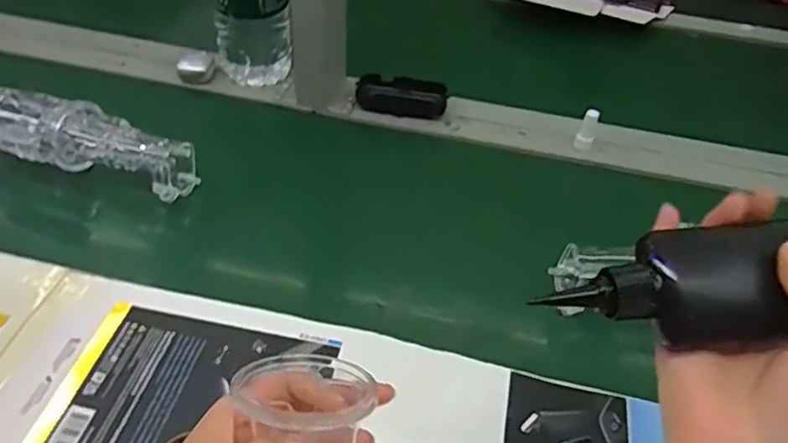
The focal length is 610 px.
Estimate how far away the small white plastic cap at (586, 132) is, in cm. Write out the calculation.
Opposite edges: (595, 109), (579, 151)
Real size ≈ 5.2 cm
Size in the image = sqrt((595 - 579)^2 + (151 - 109)^2) = 45 px
Distance = focal length * real size / size in the image = 610 * 5.2 / 45 = 70.5 cm
